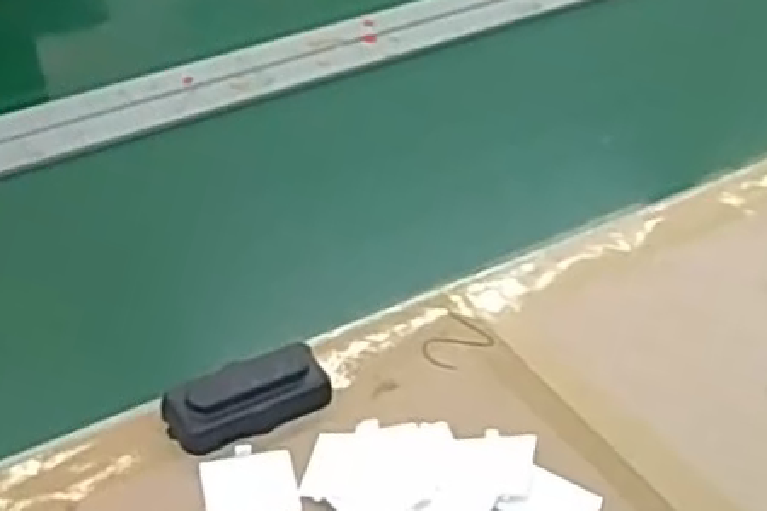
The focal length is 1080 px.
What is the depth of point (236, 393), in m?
0.681
